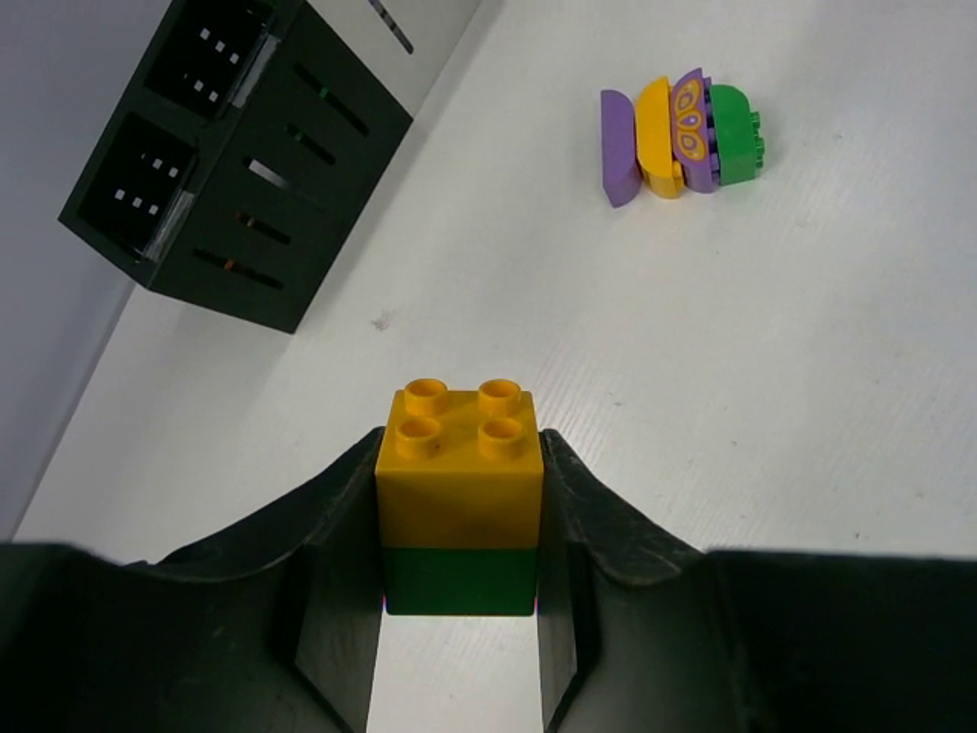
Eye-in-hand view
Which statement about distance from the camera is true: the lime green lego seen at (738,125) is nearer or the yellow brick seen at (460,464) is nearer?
The yellow brick is nearer
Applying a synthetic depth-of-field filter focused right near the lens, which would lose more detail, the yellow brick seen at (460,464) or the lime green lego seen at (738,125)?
The lime green lego
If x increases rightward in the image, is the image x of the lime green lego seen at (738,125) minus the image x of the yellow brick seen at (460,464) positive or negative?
Positive
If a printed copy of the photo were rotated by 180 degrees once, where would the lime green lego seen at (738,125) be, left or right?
Left
